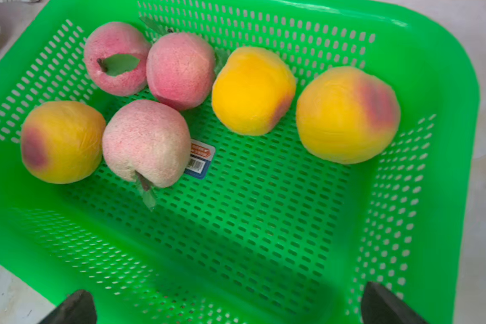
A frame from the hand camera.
Which side of the frame, right or left, holds the pink peach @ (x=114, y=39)?
A) right
B) left
Answer: B
To tow the pink peach further from the centre of the photo, which side of it should the rope be tied to, left or right?
A) right
B) left
Answer: B
